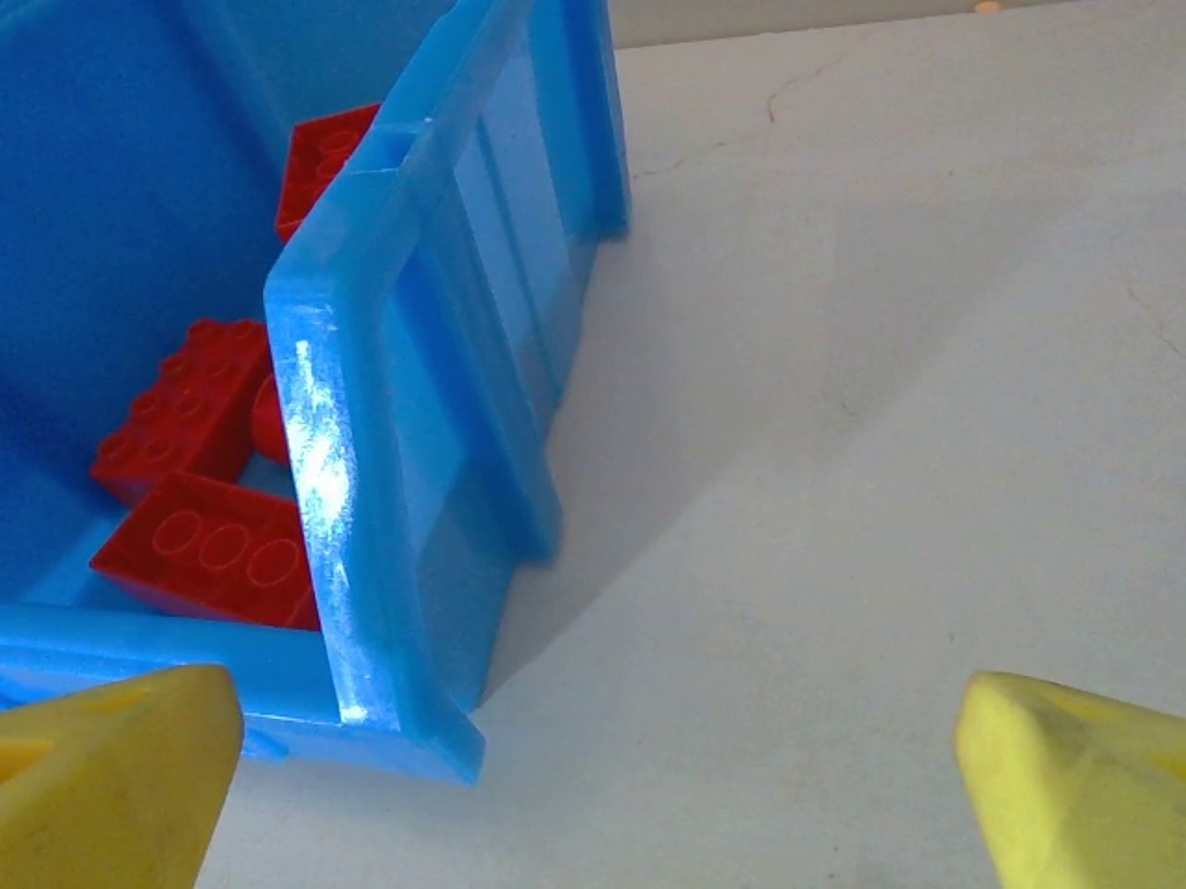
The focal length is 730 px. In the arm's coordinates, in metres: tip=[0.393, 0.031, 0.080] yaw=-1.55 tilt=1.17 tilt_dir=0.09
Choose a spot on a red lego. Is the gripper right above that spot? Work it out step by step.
Red lego: pixel (208, 547)
Spot straight below the gripper: (652, 826)
Error right in the image ≈ -0.105 m
Error up in the image ≈ 0.061 m
Image right, in the arm's axes = (cos(yaw), sin(yaw)) = (cos(-1.55), sin(-1.55)) = (0.021, -1.000)
Image up, in the arm's axes = (-sin(yaw), cos(yaw)) = (1.000, 0.021)
Move = error right × image right + error up × image up = -0.105 × (0.021, -1.000) + 0.061 × (1.000, 0.021) = (0.059, 0.106) m
New position = tip + move = (0.393, 0.031) + (0.059, 0.106) = (0.452, 0.137) m
Length of the move = √(0.059² + 0.106²) = 0.121 m
Lined up (within 0.02 m)? 0.121 ≥ 0.02, so no
